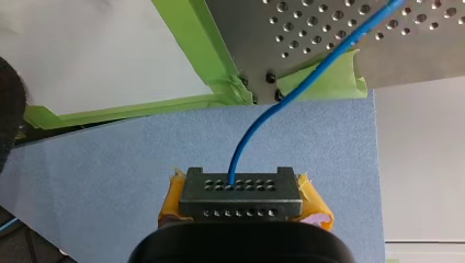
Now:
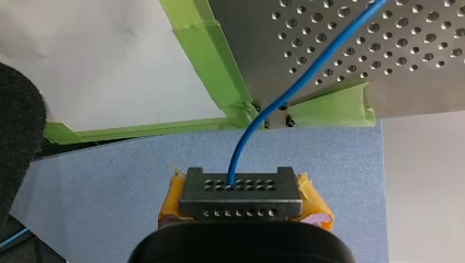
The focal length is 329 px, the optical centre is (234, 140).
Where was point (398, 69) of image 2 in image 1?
[390, 33]
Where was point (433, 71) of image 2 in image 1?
[426, 35]
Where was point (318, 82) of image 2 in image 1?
[307, 51]
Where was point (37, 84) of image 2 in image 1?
[15, 65]
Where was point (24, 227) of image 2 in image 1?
[13, 217]
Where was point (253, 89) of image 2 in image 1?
[240, 61]
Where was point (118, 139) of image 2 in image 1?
[104, 122]
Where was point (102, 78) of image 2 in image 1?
[80, 55]
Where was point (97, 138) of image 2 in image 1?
[81, 121]
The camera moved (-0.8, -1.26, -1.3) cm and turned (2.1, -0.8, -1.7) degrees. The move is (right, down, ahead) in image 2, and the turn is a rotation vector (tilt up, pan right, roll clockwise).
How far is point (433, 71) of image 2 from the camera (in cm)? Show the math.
In image 1: (426, 35)
Lens distortion: small
Without the rotation = (426, 35) rotated by (-2.1, 0.8, 1.7) degrees = (433, 53)
Shift in y = 53 - 71 = -18 px
Pixels from centre = 53 - 140 = -87 px
Depth = (focal length * move down - pixels from centre * move ahead) / shift = (329 * (-1.26) - (-87) * (-1.3)) / (-18) = (-414.54 - 113.1) / (-18) = -527.64 / (-18) = 29.3 cm
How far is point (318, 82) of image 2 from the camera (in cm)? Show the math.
In image 1: (307, 51)
Lens distortion: small
Without the rotation = (307, 51) rotated by (-2.1, 0.8, 1.7) degrees = (314, 66)
Shift in y = 66 - 82 = -16 px
Pixels from centre = 66 - 140 = -74 px
Depth = (focal length * move down - pixels from centre * move ahead) / shift = (329 * (-1.26) - (-74) * (-1.3)) / (-16) = (-414.54 - 96.2) / (-16) = -510.74 / (-16) = 31.9 cm
